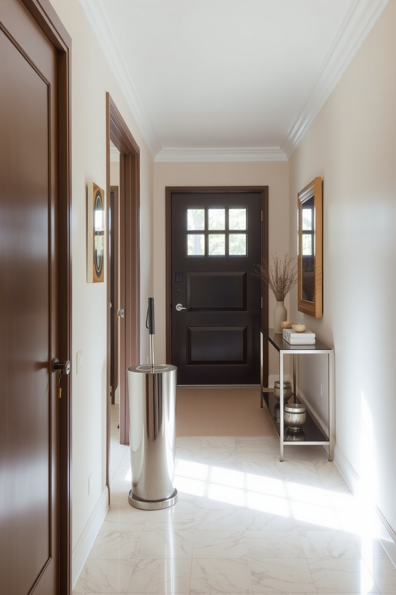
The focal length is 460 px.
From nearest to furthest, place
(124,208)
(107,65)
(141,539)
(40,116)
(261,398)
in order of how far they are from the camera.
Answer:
(40,116) < (141,539) < (107,65) < (124,208) < (261,398)

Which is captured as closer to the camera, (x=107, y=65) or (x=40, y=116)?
(x=40, y=116)

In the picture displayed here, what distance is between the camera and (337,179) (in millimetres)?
3031

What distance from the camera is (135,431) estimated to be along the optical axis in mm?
2502

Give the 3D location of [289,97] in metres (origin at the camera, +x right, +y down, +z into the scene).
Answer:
(0.71, -1.56, 3.57)

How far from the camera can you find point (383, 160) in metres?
2.19

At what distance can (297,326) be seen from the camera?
134 inches

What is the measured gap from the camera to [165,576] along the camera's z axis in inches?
75.1

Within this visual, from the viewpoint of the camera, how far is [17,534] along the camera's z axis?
4.57ft

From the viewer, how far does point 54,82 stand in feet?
5.61

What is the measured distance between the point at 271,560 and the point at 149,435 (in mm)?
846

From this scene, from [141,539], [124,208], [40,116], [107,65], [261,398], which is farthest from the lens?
[261,398]

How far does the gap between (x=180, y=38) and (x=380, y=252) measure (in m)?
1.68

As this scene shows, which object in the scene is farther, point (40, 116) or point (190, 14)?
point (190, 14)

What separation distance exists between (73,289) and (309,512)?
1.72 metres

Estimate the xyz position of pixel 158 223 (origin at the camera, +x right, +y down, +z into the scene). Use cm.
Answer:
(-44, -81, 505)

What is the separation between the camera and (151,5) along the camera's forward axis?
231 centimetres

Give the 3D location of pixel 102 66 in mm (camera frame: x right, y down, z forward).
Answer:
(-521, -1264, 2500)

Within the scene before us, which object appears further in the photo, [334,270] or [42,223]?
[334,270]

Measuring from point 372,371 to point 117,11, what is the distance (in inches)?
89.0

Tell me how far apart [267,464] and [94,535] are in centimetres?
133

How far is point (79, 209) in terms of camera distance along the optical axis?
202 cm

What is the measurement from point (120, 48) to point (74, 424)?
83.8 inches
